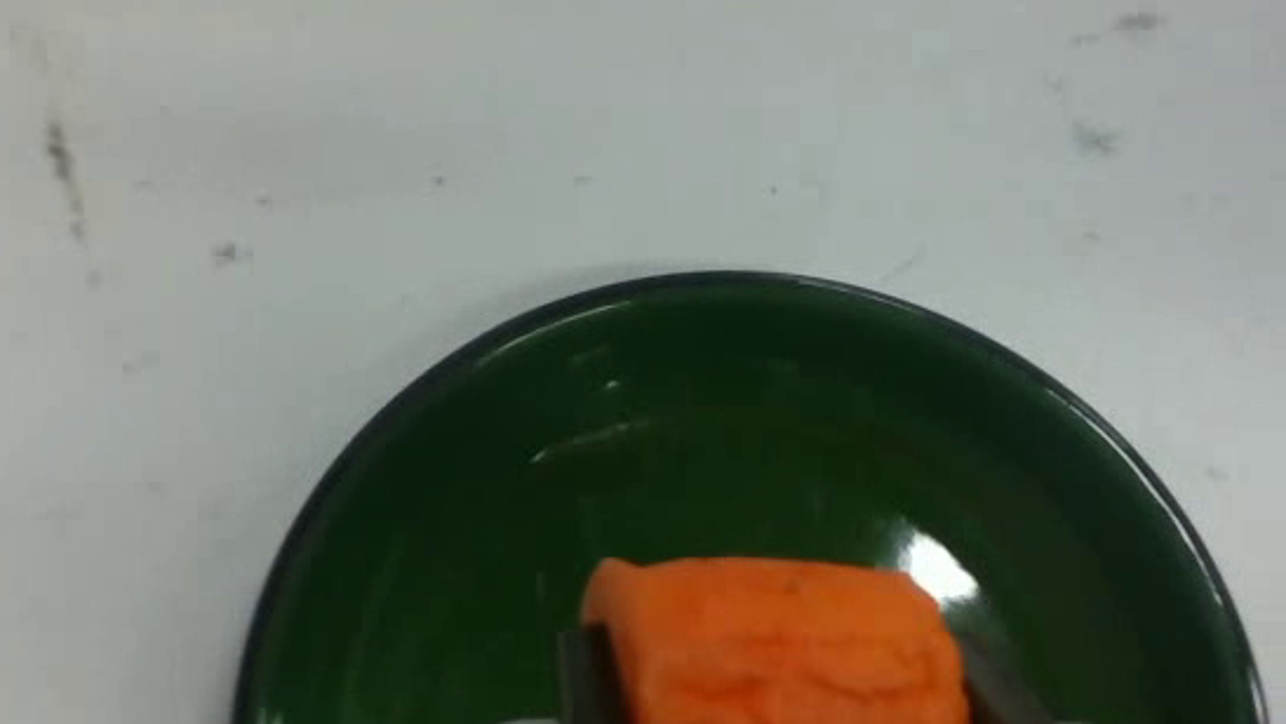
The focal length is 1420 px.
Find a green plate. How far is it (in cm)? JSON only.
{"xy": [732, 410], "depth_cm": 35.0}
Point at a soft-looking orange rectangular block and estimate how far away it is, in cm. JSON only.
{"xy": [795, 689], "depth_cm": 15.3}
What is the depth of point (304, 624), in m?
0.323
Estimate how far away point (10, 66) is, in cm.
40.5
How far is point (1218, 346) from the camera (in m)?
0.358
